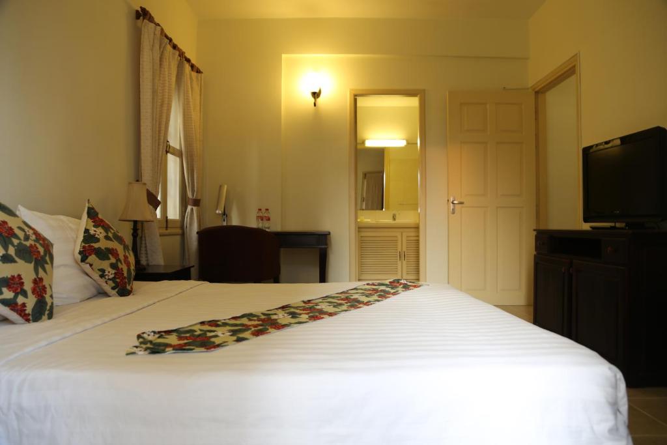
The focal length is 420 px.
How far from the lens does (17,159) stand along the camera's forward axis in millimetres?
1989

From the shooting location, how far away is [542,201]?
14.4ft

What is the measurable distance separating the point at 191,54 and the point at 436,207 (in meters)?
2.97

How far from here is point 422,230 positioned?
14.5ft

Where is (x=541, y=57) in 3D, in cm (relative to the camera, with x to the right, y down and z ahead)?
(207, -165, 417)

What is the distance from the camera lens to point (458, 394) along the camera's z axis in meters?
0.89

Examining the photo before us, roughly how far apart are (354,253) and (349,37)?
7.45 feet

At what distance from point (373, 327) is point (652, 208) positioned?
6.75ft

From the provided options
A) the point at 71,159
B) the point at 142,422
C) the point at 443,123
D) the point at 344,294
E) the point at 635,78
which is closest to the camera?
the point at 142,422

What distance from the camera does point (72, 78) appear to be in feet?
7.87

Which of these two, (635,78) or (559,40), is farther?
(559,40)

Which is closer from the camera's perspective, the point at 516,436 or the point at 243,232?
the point at 516,436

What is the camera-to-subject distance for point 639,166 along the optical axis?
2.47 meters

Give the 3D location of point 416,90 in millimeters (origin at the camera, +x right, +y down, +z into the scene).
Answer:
(886, -1404, 4477)

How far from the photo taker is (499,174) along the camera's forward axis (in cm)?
436

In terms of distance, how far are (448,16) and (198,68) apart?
2628 millimetres

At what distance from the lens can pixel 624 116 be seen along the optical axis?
9.66 feet

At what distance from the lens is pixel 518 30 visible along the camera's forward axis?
14.5 feet

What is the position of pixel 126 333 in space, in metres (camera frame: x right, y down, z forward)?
(-0.58, 0.31, 1.17)

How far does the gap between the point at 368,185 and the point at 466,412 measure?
4.91 m

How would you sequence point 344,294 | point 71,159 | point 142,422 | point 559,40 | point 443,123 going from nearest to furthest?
point 142,422 → point 344,294 → point 71,159 → point 559,40 → point 443,123

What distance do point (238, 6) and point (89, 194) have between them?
2571mm

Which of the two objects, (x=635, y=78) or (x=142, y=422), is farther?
(x=635, y=78)
